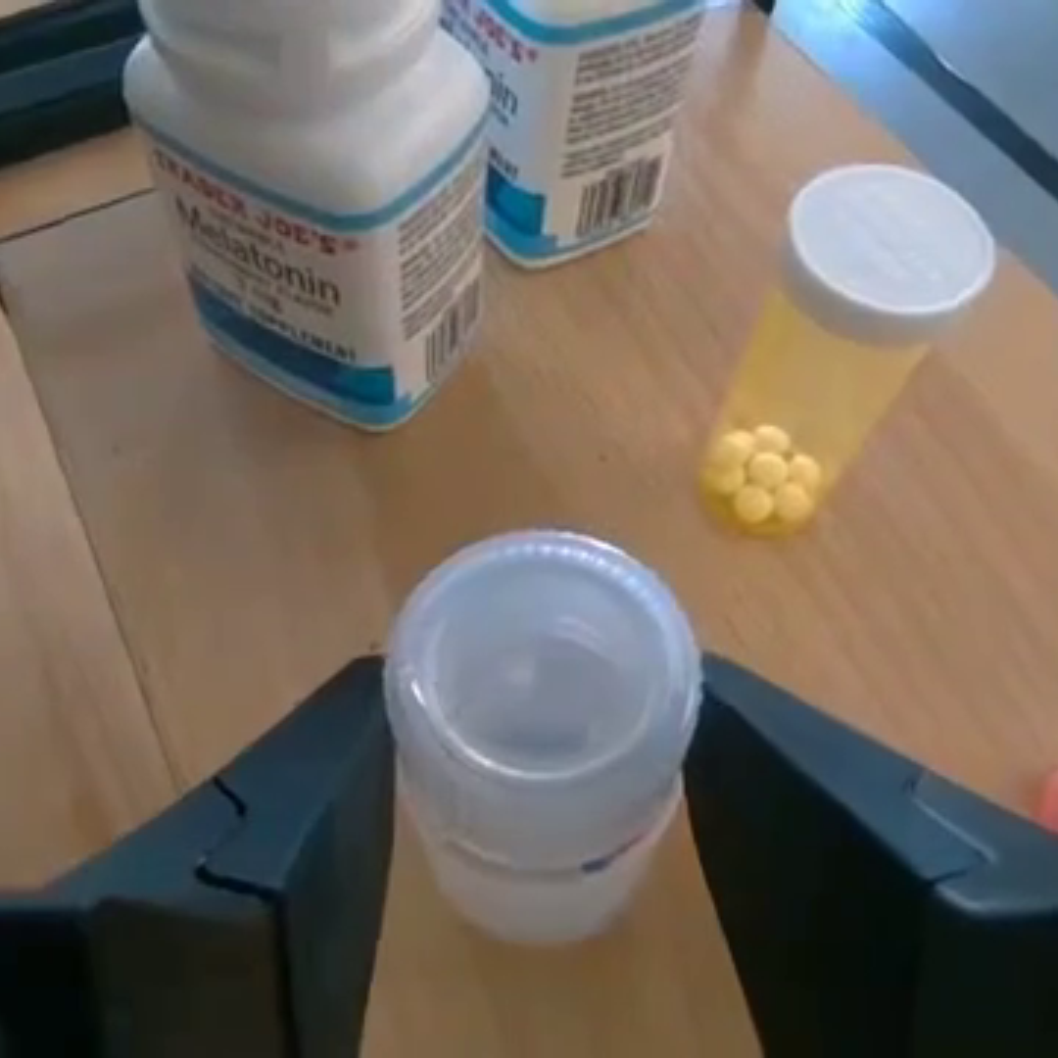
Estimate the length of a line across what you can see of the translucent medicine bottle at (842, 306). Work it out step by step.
Physical size ≈ 6.3 cm
Edges: (703, 493), (937, 180)
Size in pixels = √((937 − 703)² + (493 − 180)²) = 391 px
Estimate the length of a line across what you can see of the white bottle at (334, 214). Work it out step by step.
Physical size ≈ 4.8 cm
Edges: (174, 214), (477, 214)
Size in pixels = 477 − 174 = 303 px
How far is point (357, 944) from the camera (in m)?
0.08
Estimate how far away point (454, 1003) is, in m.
0.14
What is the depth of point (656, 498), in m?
0.17
